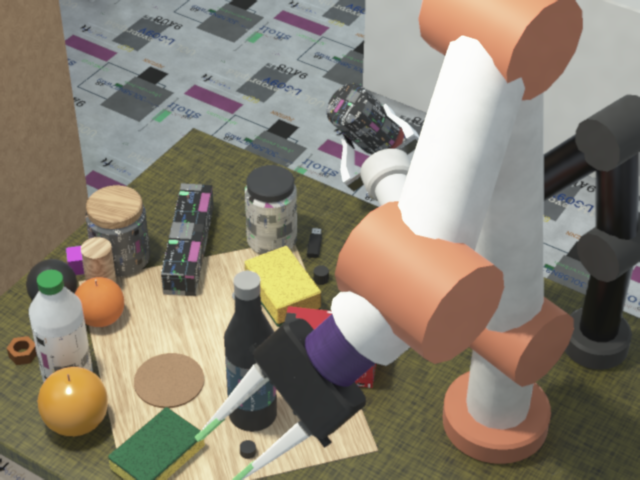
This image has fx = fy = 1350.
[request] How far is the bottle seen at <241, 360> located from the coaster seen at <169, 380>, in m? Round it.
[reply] about 0.2 m
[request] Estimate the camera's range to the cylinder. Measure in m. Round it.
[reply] about 1.8 m
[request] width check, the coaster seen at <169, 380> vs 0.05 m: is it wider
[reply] yes
